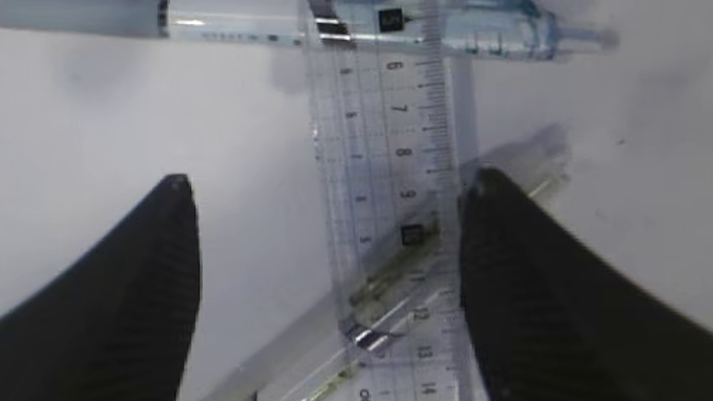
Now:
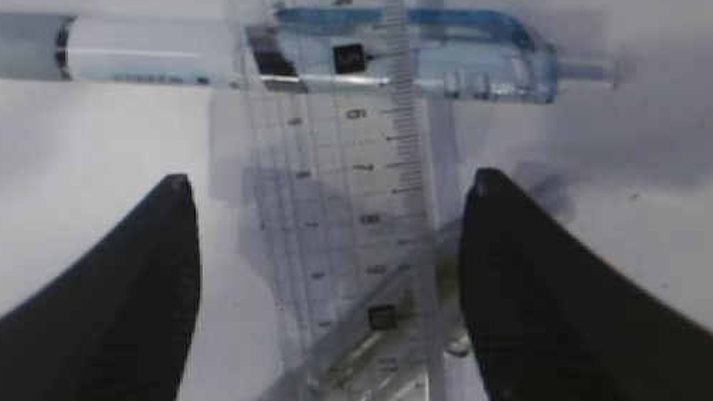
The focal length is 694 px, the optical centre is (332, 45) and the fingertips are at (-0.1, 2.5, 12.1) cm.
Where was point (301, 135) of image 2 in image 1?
[350, 82]
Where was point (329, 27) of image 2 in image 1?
out of view
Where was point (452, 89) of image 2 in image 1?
[472, 47]
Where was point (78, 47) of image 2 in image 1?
[177, 11]
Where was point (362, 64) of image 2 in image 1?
[400, 25]
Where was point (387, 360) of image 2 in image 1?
[416, 272]
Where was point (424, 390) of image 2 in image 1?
[446, 300]
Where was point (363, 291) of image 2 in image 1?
[397, 212]
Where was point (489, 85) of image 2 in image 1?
[502, 44]
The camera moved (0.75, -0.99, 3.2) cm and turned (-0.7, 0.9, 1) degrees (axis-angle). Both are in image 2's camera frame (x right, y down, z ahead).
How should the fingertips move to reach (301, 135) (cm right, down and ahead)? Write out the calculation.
Same point in image 1: (350, 82)
Lens distortion: small
With the camera's turn undone = (350, 82) rotated by (0.7, -0.9, -1) degrees = (340, 73)
Shift in y = 73 - 135 = -62 px
Pixels from centre = 73 - 45 = 28 px
Depth = (focal length * move down - pixels from centre * move ahead) / shift = (694 * (-0.99) - 28 * 3.2) / (-62) = (-687.06 - 89.6) / (-62) = -776.66 / (-62) = 12.5 cm
Right of the camera = (x - centre x) * depth / focal length = (301 - 332) * 12.5 / 694 = -0.6 cm
Down from the camera = (y - centre y) * depth / focal length = (135 - 45) * 12.5 / 694 = 1.6 cm
From the fingertips = (right, down, depth) - fingertips = (-0.6, 1.6, 12.5) - (-0.1, 2.5, 12.1) = (-0.5, -0.9, 0.4) cm
Between the fingers? maybe
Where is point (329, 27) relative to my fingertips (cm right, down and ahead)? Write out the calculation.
Same point in image 1: out of view, so can't triangulate
Depth: about 12.0 cm
Right of the camera = (x - centre x) * depth / focal length = (329 - 332) * 12.0 / 694 = -0.1 cm
Down from the camera = (y - centre y) * depth / focal length = (27 - 45) * 12.0 / 694 = -0.3 cm
From the fingertips = (right, down, depth) - fingertips = (-0.1, -0.3, 12.0) - (-0.1, 2.5, 12.1) = (0.0, -2.8, -0.1) cm
Between the fingers? no
